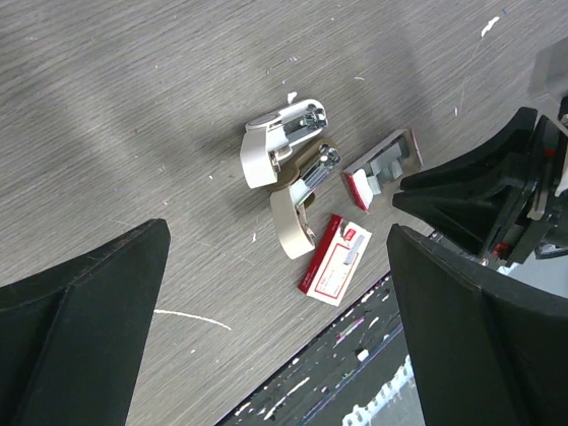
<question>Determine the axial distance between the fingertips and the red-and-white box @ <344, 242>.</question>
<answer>0.086 m.</answer>
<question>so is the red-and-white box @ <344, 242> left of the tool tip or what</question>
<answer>No.</answer>
